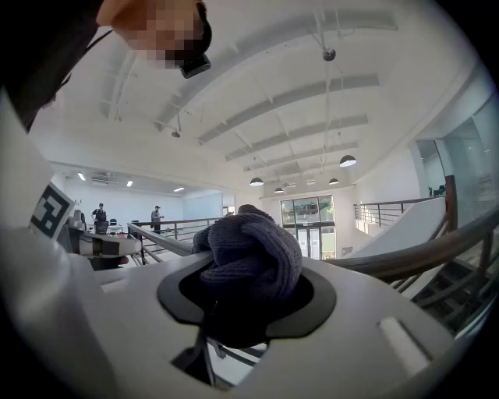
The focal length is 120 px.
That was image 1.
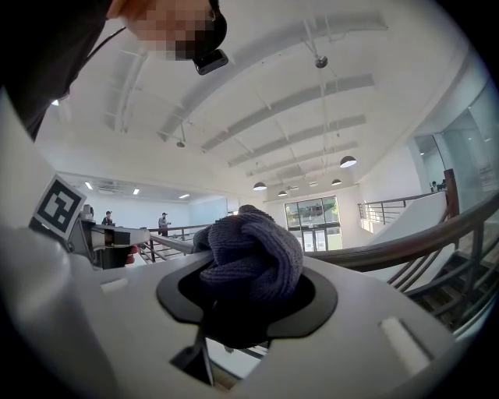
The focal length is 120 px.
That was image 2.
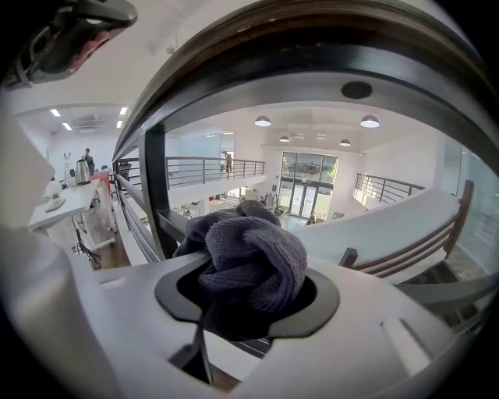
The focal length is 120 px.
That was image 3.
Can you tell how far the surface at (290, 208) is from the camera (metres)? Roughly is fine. Somewhere near 7.2 m.
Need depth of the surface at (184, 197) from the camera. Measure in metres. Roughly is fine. It's roughly 2.9 m from the lens.
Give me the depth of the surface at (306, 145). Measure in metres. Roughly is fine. 5.5 m, roughly.
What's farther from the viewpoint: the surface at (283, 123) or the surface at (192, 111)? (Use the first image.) The surface at (283, 123), by depth.
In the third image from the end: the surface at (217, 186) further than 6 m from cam no
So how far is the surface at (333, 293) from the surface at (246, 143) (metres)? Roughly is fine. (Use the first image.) Straight line: 4.2 m.
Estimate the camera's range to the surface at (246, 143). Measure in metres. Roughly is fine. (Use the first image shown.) It's roughly 3.9 m from the lens.
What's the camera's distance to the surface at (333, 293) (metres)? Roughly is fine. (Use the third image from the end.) That's 0.1 m.
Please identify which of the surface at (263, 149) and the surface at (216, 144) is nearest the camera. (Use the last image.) That would be the surface at (216, 144).
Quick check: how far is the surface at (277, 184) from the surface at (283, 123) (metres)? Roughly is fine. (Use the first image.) Somewhere around 4.3 m.
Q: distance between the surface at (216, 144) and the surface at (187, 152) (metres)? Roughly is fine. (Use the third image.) About 2.0 m.
